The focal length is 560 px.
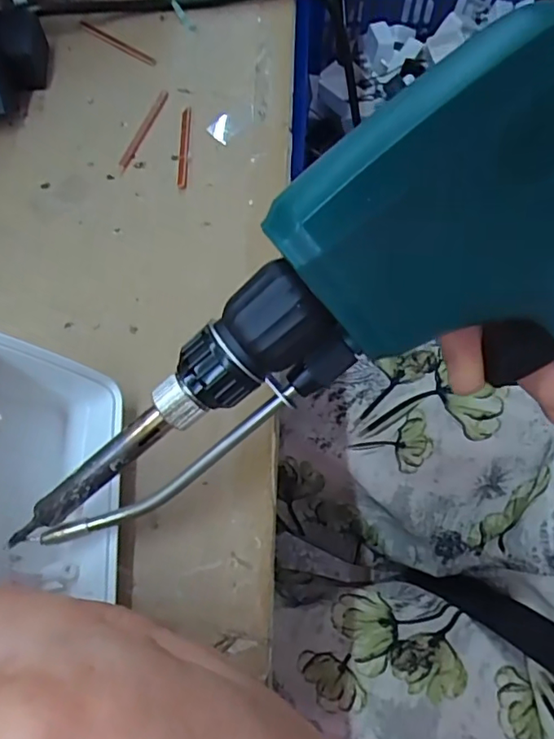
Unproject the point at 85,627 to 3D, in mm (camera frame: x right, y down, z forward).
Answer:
(-30, 40, 87)

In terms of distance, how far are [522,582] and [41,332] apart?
29.3 centimetres

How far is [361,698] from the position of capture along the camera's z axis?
29.6 cm

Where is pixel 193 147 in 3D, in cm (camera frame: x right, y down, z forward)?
(-3.5, -9.3, 23.5)

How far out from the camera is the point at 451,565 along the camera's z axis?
0.363m

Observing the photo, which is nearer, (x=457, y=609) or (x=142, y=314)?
(x=142, y=314)

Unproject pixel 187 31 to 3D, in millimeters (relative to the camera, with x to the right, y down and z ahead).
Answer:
(-42, -161, 268)

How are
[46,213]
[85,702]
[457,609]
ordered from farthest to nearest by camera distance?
1. [457,609]
2. [46,213]
3. [85,702]

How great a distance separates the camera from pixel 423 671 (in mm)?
308

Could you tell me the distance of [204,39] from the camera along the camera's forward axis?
265mm

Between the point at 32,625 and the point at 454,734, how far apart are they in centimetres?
28.2

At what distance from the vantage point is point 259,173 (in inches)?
9.04

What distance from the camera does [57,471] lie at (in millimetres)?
174

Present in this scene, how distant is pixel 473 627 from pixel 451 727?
0.057 meters

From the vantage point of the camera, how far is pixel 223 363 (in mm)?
129

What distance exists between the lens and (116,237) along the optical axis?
0.715ft

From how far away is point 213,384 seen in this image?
0.131 metres

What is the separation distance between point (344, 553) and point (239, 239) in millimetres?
287

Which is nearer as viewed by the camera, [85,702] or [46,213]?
[85,702]

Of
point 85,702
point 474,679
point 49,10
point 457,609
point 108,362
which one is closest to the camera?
point 85,702

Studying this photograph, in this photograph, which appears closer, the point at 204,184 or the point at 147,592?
the point at 147,592

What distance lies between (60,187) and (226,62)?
9.8 centimetres

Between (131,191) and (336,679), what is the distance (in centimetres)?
26.6
